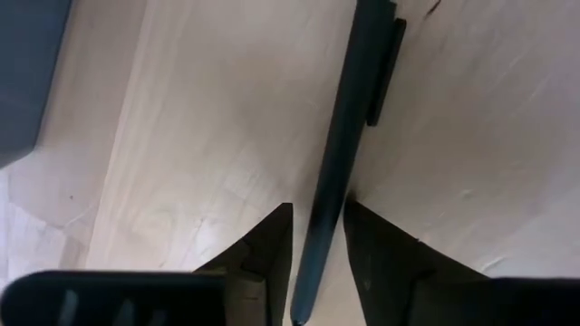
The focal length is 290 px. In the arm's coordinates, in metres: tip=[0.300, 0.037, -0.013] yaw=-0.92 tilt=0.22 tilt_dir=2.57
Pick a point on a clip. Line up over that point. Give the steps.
Clip: pixel (387, 72)
Where the gripper would land: (319, 217)
Offset right in the image: about 0.016 m
Offset up in the image: about 0.053 m
Image right, in the arm's axes = (cos(yaw), sin(yaw)) = (cos(-0.92), sin(-0.92)) = (0.606, -0.796)
Image up, in the arm's axes = (-sin(yaw), cos(yaw)) = (0.796, 0.606)
Move = offset right * image right + offset up * image up = 0.016 * (0.606, -0.796) + 0.053 * (0.796, 0.606) = (0.052, 0.019) m
Target = tip + move = (0.300, 0.037) + (0.052, 0.019) = (0.352, 0.056) m
Length of the move = sqrt(0.052^2 + 0.019^2) = 0.055 m
Lined up before the move (within 0.02 m)? 0.055 >= 0.02, so no
